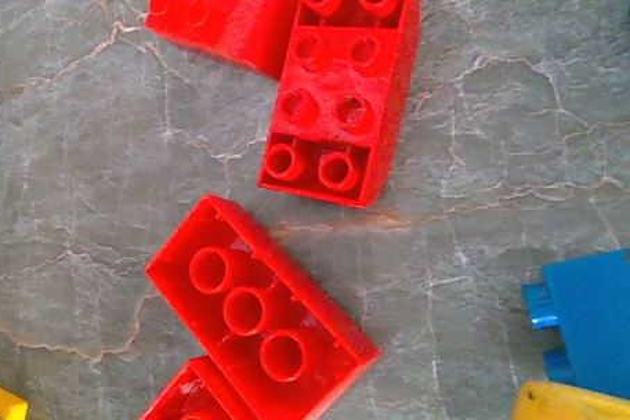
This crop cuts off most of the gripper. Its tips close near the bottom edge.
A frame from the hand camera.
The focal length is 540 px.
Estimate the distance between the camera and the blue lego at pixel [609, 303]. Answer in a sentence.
The blue lego at pixel [609, 303] sits 10.1 centimetres from the camera.
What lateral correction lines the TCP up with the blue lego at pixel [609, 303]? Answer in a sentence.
The left-right offset of the blue lego at pixel [609, 303] with respect to the end effector is 7.0 centimetres right.
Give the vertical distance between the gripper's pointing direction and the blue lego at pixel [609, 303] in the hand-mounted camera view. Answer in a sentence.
The TCP, moving up or down in the tool frame to center on the blue lego at pixel [609, 303], needs to go 1.2 centimetres up.
